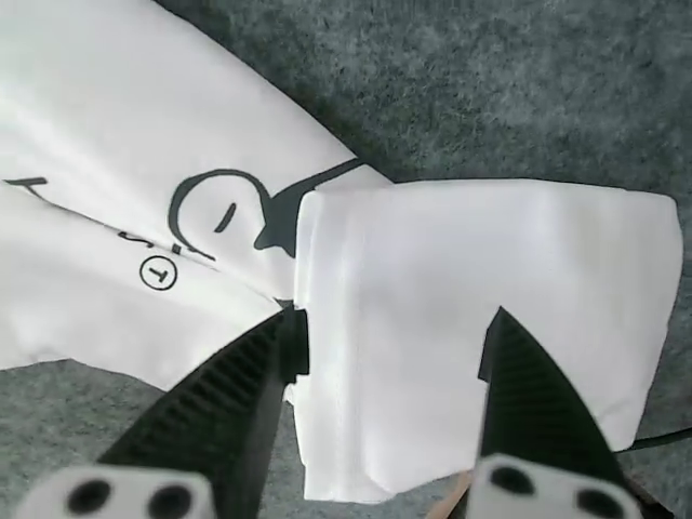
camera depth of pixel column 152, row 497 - 7 cm
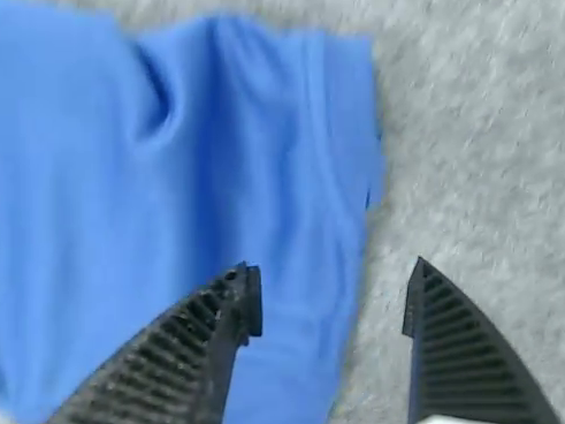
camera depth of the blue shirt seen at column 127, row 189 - 21 cm
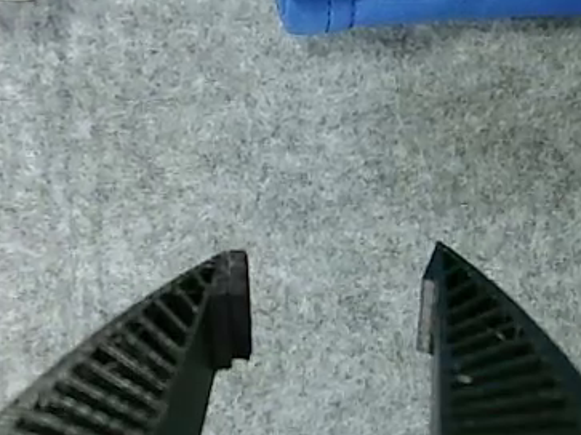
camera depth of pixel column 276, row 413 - 20 cm
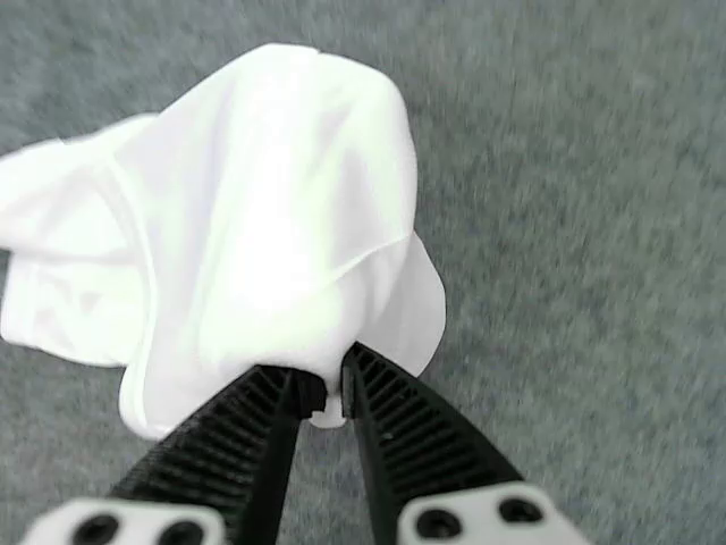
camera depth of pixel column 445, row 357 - 30 cm
